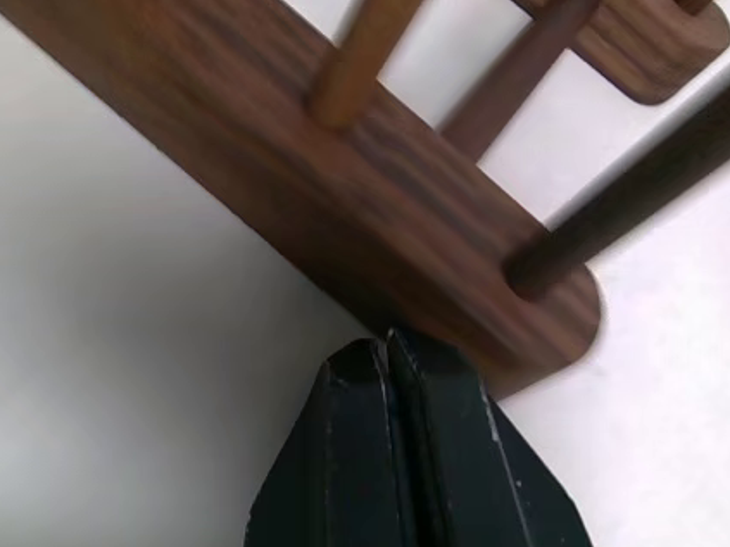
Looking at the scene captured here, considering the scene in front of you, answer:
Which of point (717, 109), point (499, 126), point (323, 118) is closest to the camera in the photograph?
point (717, 109)

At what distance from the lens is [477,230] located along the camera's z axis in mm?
96

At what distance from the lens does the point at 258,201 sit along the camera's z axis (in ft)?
0.334

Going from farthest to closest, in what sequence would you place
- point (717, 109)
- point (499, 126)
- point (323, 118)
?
point (499, 126) > point (323, 118) > point (717, 109)

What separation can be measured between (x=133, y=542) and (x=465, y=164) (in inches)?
2.68

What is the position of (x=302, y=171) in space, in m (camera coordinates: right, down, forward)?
(-0.009, -0.014, 0.094)

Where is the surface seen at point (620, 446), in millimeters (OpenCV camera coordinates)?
(42, 29, 115)

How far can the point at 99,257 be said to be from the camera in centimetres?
9.5

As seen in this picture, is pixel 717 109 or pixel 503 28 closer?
pixel 717 109

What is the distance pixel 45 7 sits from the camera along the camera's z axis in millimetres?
101

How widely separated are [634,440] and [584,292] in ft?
0.108

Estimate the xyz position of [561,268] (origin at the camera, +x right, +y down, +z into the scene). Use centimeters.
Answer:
(2.6, -0.1, 9.2)

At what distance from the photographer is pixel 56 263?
0.093 m

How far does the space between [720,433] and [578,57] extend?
95 mm

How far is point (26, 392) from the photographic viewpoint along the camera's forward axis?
0.277ft

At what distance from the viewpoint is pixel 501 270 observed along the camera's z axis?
9.6 centimetres

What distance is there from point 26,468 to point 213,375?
2.7 centimetres

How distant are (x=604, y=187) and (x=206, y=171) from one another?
57mm

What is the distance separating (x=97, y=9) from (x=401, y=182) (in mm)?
50

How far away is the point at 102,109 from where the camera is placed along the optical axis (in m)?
0.106

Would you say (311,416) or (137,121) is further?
(137,121)

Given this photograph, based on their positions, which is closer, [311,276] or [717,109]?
[717,109]

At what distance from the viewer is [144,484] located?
85 millimetres
